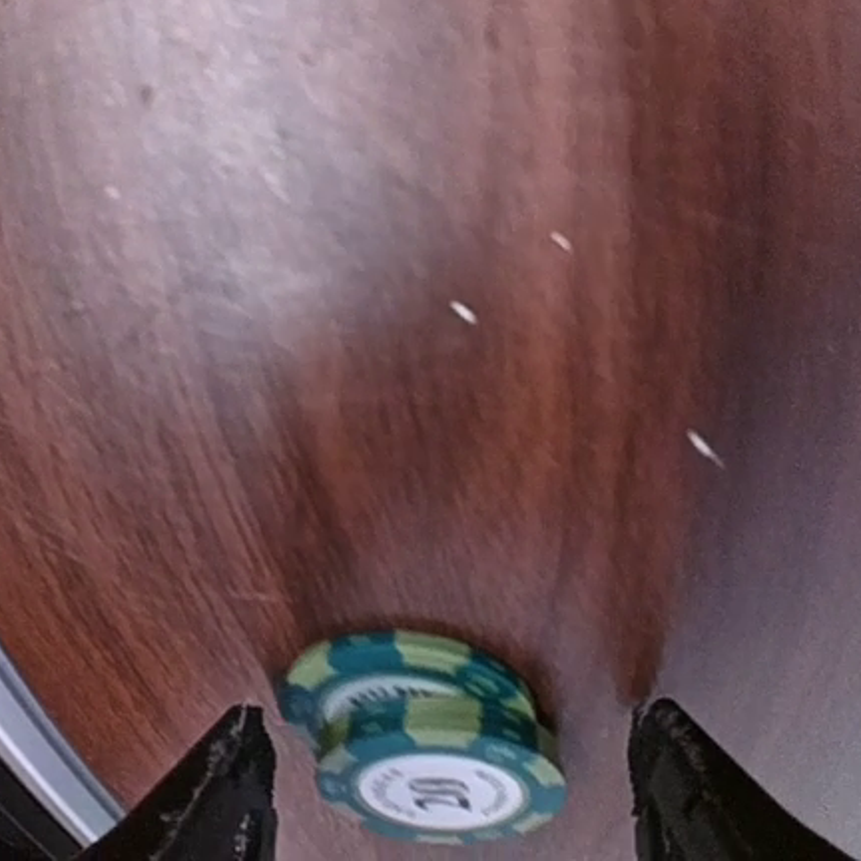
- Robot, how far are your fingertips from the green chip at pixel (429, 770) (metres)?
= 0.008
